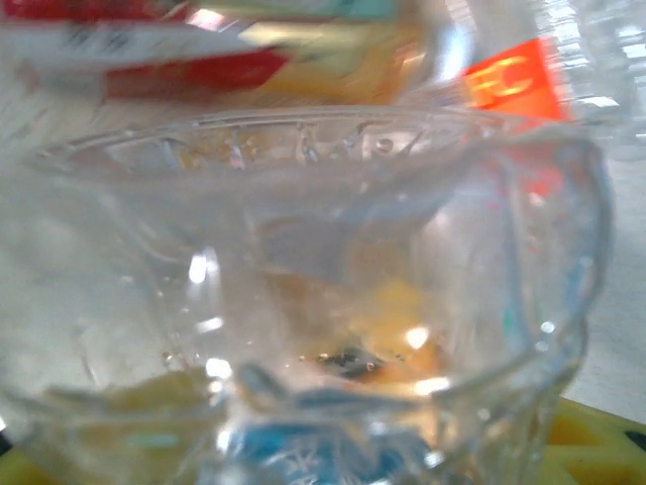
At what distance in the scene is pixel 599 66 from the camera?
24.7 cm

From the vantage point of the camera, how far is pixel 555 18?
242 millimetres

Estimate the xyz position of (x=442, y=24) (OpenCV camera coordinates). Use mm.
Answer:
(57, -103, 184)

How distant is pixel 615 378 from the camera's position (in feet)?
1.151

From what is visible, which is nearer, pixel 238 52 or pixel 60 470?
pixel 60 470

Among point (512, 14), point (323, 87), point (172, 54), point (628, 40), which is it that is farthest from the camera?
point (628, 40)

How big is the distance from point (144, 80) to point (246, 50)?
34mm

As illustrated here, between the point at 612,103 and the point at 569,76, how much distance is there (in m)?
0.041

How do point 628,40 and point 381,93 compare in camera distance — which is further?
point 628,40

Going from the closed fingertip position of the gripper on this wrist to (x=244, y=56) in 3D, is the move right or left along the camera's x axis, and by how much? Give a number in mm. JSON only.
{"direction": "left", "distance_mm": 27}

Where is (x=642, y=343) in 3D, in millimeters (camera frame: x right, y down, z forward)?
(306, 97, 373)

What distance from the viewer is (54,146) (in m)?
0.150

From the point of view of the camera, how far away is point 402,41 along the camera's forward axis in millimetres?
151

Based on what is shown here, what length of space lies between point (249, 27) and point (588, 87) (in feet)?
0.744

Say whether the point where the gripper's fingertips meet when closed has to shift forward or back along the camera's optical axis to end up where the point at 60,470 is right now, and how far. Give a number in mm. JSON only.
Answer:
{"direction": "back", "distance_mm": 39}

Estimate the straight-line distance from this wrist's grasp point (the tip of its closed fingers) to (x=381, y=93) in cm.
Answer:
12.0

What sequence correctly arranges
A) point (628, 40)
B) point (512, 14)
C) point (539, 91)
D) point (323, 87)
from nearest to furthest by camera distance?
point (323, 87) < point (539, 91) < point (512, 14) < point (628, 40)

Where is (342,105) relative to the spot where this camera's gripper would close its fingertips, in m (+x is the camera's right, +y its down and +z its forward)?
(0.007, -0.091, 0.071)

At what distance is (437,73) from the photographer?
186 millimetres

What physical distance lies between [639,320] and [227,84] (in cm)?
42.7

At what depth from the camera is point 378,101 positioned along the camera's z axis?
165mm

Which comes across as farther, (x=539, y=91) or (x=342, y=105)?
(x=539, y=91)

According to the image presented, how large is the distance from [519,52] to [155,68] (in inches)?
6.67

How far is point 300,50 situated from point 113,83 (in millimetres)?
61

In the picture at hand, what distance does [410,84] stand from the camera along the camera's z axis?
0.165 m

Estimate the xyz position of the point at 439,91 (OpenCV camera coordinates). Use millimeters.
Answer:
(59, -75, 196)

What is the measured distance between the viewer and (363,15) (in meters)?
0.139
